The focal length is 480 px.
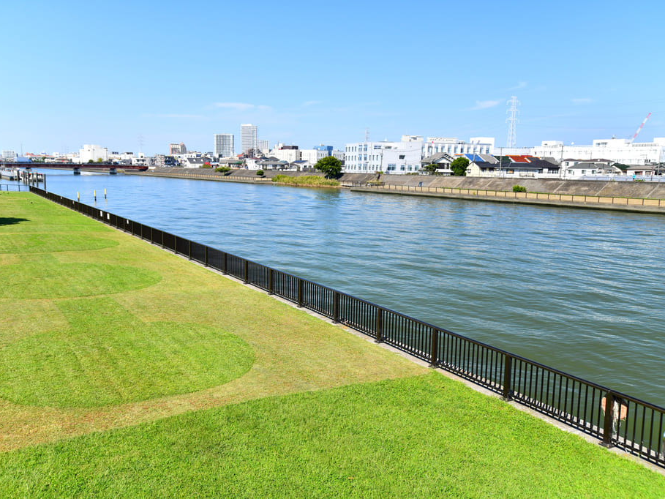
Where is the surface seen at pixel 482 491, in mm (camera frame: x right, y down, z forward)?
(2129, 3441, 6951)

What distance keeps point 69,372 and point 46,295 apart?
7.34m

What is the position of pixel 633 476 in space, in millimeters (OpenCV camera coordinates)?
(4630, 3495, 7586)

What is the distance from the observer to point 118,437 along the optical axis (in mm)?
7775

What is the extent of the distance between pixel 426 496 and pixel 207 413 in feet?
13.4

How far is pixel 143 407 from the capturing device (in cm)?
882

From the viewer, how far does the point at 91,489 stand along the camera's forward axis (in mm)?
6476

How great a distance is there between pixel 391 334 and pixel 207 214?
53.5 meters

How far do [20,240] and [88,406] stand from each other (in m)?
23.3

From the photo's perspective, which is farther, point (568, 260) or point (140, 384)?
point (568, 260)

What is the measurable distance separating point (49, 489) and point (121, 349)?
5.33 meters

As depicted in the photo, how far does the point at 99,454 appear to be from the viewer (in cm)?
728

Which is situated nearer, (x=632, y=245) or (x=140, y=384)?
(x=140, y=384)

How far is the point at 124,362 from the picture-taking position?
1079 centimetres

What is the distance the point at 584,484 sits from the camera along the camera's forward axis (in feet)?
24.0

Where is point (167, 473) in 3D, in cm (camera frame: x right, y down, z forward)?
(-238, 323, 692)

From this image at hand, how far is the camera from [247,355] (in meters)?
11.6

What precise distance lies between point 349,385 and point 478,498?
384 cm

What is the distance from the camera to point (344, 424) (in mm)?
8541

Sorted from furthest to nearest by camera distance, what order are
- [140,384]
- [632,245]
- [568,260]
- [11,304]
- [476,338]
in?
[632,245], [568,260], [476,338], [11,304], [140,384]

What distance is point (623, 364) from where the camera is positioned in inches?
633

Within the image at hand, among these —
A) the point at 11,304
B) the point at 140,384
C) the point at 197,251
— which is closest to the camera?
the point at 140,384

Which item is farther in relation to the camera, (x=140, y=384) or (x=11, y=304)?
(x=11, y=304)
